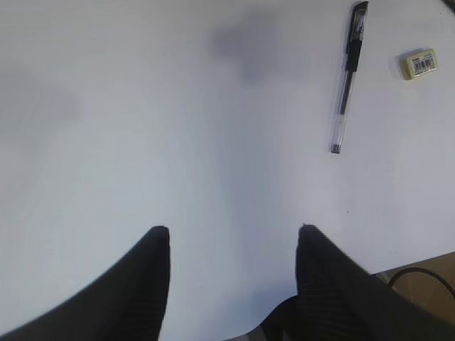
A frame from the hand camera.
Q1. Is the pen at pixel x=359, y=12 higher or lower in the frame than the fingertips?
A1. In the frame, the pen at pixel x=359, y=12 appears higher than the fingertips.

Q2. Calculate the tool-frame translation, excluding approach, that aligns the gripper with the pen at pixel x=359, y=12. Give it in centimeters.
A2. Move 12.5 centimeters to the right and 8.3 centimeters up.

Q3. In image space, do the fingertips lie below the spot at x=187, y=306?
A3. No.

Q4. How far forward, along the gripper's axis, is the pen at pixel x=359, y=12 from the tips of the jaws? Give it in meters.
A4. About 0.273 meters.

